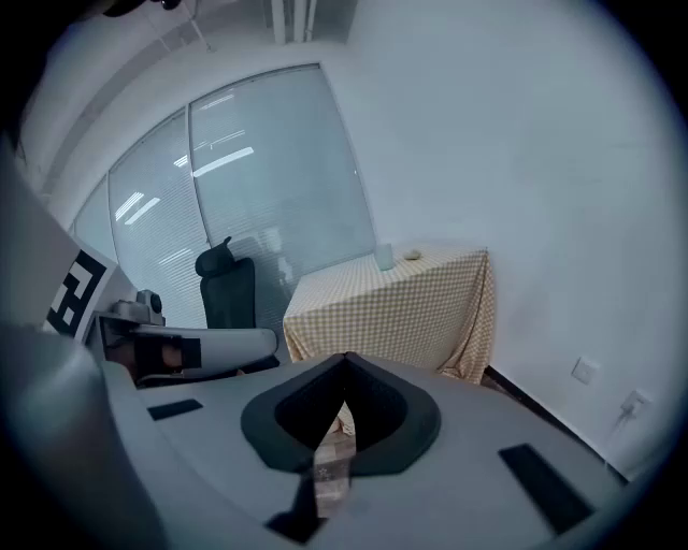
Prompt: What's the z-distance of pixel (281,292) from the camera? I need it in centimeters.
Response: 104.2 cm

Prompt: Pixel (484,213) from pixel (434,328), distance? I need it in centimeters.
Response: 51.3 cm

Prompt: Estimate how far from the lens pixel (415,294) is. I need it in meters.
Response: 0.508 m

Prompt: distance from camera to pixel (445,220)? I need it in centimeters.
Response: 74.6 cm

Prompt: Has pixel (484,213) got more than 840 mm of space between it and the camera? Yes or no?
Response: no

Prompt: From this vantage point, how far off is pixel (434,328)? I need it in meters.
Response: 0.577 m

